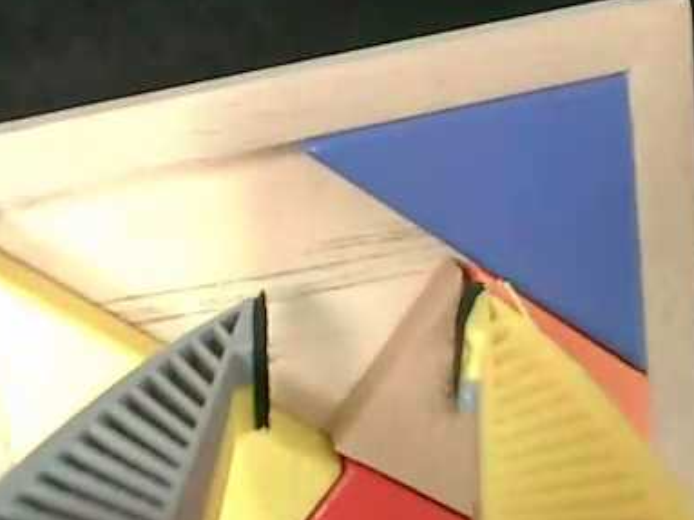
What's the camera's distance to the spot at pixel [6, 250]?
Approximately 12.2 centimetres.
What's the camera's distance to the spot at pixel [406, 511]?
Approximately 14.0 centimetres.
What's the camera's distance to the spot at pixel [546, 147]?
Approximately 12.2 centimetres.
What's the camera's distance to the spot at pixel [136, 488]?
Approximately 8.9 centimetres.
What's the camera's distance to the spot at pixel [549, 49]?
Approximately 11.7 centimetres.
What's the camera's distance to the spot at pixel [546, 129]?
Approximately 12.1 centimetres.
